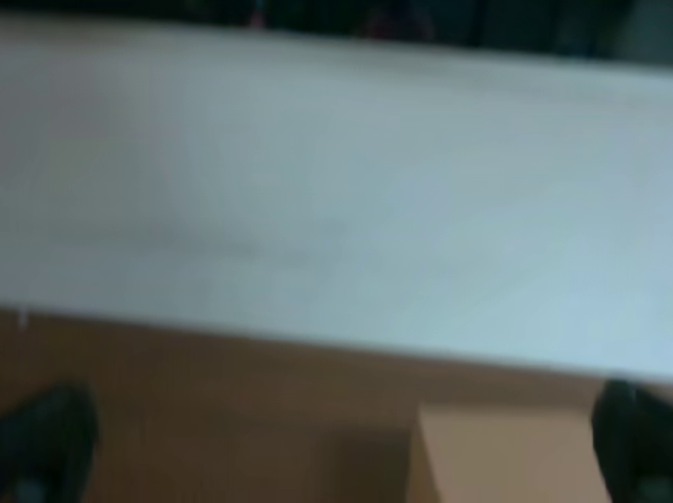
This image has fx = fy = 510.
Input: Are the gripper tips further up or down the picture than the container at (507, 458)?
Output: The gripper tips are further up in the picture.
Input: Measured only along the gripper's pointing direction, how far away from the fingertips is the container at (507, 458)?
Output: Moving straight along its axis, the tool tip reaches the level of the container at (507, 458) after 7 in.
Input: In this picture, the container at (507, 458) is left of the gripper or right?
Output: Measured against the claw, the container at (507, 458) lies right.
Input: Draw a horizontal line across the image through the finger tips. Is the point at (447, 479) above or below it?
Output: The point at (447, 479) appears below the finger tips in the image.
